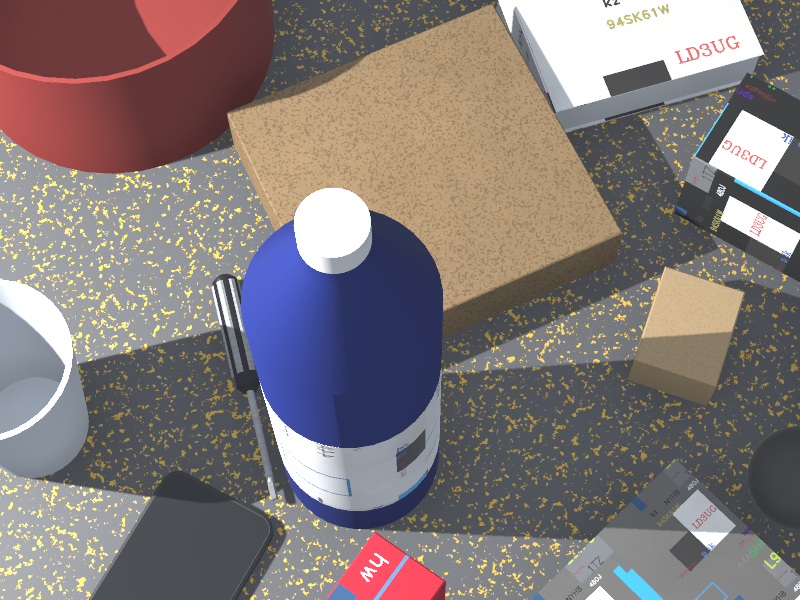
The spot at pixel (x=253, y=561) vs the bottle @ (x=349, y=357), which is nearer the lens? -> bottle @ (x=349, y=357)
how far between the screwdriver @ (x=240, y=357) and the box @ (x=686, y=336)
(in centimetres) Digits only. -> 25.2
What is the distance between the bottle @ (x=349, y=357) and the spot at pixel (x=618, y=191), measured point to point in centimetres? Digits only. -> 35.3
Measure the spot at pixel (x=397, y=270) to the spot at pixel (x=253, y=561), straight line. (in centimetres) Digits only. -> 28.0
